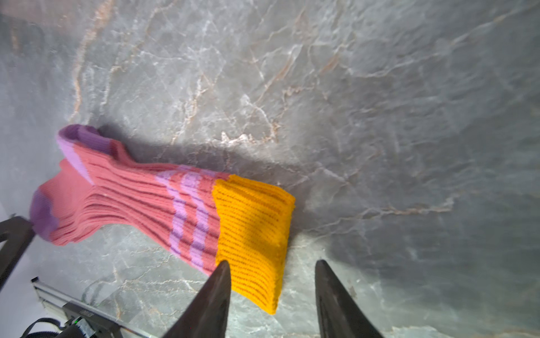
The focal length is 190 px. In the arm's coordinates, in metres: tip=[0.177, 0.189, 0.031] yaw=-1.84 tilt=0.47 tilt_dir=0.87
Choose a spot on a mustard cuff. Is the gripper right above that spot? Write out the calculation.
Mustard cuff: pixel (251, 228)
Going straight down, the gripper lands at: (280, 258)
Error right in the picture ~ -0.017 m
Error up in the picture ~ 0.014 m
Picture right, in the arm's axes = (cos(yaw), sin(yaw)) = (cos(-1.84), sin(-1.84)) = (-0.266, -0.964)
Picture up, in the arm's axes = (-sin(yaw), cos(yaw)) = (0.964, -0.266)
Move = error right * picture right + error up * picture up = -0.017 * (-0.266, -0.964) + 0.014 * (0.964, -0.266) = (0.018, 0.013) m
Goal = tip + move = (0.177, 0.189) + (0.018, 0.013) = (0.195, 0.202) m
Length of the move = sqrt(0.018**2 + 0.013**2) = 0.022 m
Lined up (within 0.02 m)? 0.022 >= 0.02, so no
